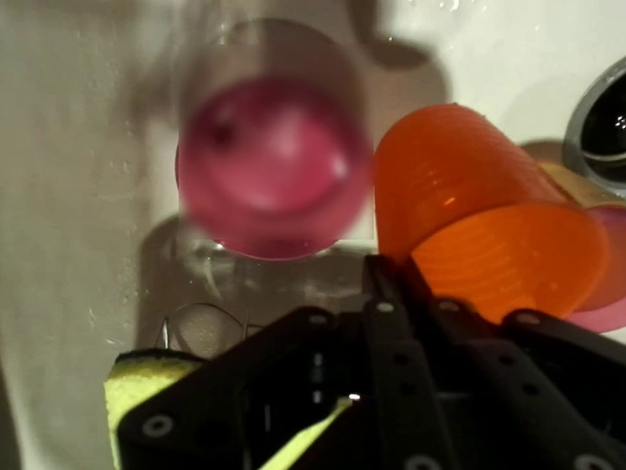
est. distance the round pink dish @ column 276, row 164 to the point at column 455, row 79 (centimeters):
13
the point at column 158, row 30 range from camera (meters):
0.28
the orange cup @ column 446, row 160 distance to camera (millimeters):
165
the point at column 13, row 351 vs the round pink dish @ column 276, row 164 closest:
point at column 13, row 351
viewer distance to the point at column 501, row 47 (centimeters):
30
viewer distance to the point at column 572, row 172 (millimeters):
315
